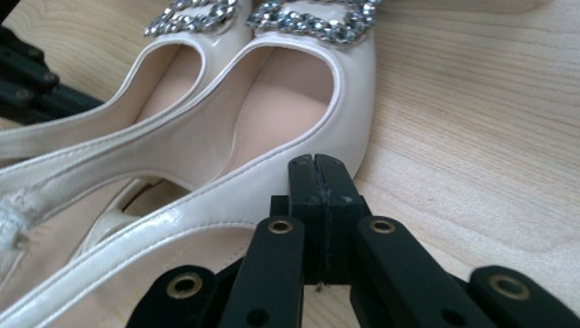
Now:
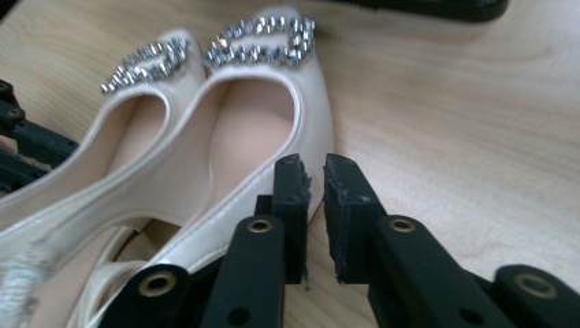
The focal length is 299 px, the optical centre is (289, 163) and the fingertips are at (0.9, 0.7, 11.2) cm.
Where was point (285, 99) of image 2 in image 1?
[326, 79]
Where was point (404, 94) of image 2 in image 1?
[457, 72]
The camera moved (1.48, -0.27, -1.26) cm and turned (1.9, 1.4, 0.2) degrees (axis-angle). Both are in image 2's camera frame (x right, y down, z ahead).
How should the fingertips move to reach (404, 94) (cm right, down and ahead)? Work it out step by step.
Same point in image 1: (457, 72)
Lens distortion: small
With the camera's turn undone = (457, 72) rotated by (-1.9, -1.4, -0.2) degrees = (446, 83)
Parallax in x = 446 - 404 = 42 px
Pixels from centre = 446 - 289 = 157 px
Depth = (focal length × move right - pixels from centre × move ahead) / parallax = (299 × 1.48 - 157 × (-1.26)) / 42 = (442.52 - (-197.82)) / 42 = 640.34 / 42 = 15.2 cm
Right of the camera = (x - centre x) × depth / focal length = (404 - 289) × 15.2 / 299 = 5.8 cm
Down from the camera = (y - centre y) × depth / focal length = (94 - 163) × 15.2 / 299 = -3.5 cm
From the fingertips = (right, down, depth) - fingertips = (5.8, -3.5, 15.2) - (0.9, 0.7, 11.2) = (4.9, -4.2, 4.0) cm
Between the fingers? no
